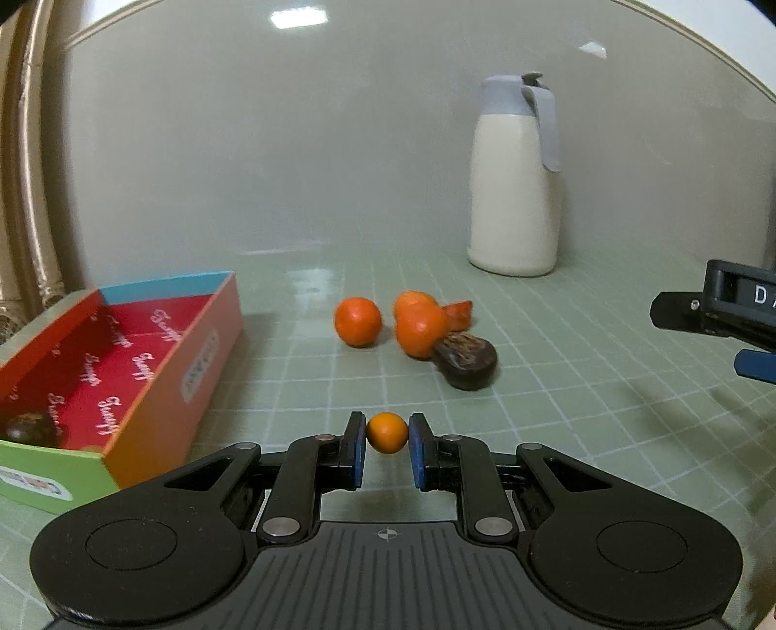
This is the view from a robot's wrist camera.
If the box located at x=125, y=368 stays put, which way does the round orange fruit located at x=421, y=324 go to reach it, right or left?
left
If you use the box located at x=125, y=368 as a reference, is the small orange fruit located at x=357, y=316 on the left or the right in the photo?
right
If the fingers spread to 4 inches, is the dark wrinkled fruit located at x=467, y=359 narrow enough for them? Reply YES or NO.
YES
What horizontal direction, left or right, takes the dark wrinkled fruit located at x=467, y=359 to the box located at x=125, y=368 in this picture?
left
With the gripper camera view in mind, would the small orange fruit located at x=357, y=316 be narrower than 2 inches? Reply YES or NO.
YES
